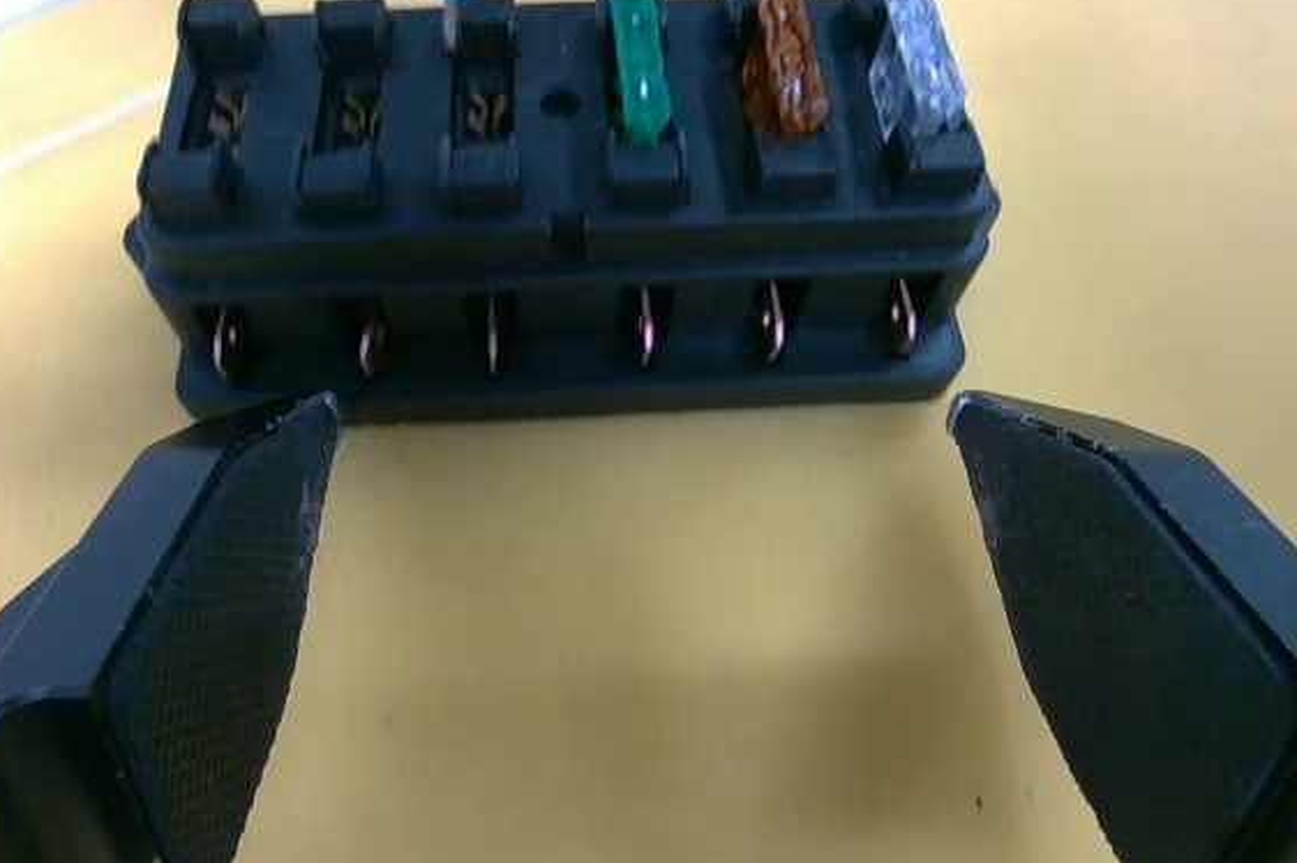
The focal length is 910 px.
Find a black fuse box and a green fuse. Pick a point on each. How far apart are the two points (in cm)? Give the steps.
Black fuse box: pixel (407, 213), depth ≈ 9.7 cm
Green fuse: pixel (633, 8), depth ≈ 10.3 cm
Offset in the image plane ≈ 3.5 cm
Depth offset = 10.3 - 9.7 = 0.6 cm
Total distance = √(offset in the image plane² + depth offset²) = √(3.5² + 0.6²) = 3.6 cm
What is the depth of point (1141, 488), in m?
0.07
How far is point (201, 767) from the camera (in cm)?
6.5
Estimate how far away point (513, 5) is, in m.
0.11
